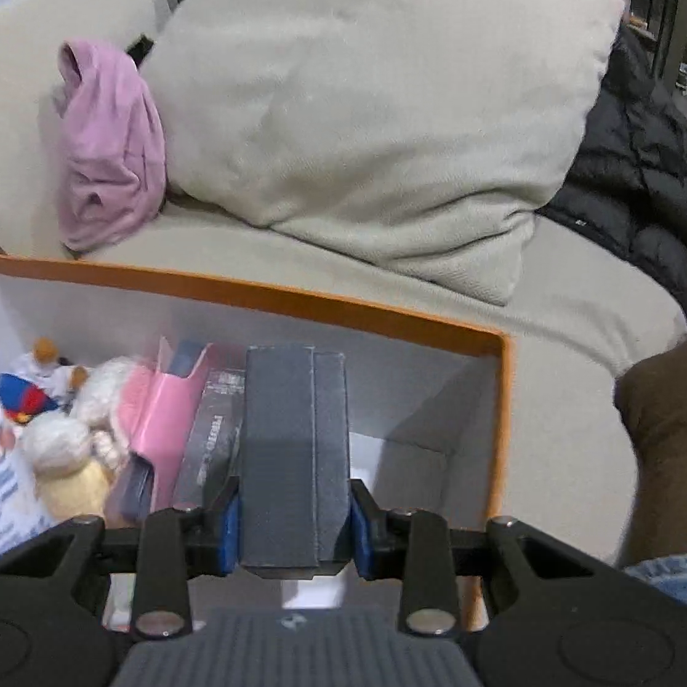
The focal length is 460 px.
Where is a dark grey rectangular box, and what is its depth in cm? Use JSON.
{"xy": [287, 452], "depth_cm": 12.7}
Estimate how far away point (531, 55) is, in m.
0.273
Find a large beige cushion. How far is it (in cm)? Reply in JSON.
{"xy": [367, 114], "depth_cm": 30.5}
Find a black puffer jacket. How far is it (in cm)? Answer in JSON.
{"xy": [631, 169], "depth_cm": 32.9}
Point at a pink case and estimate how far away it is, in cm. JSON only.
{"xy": [164, 409], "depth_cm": 20.6}
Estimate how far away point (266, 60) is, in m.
0.322
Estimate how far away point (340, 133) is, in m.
0.313
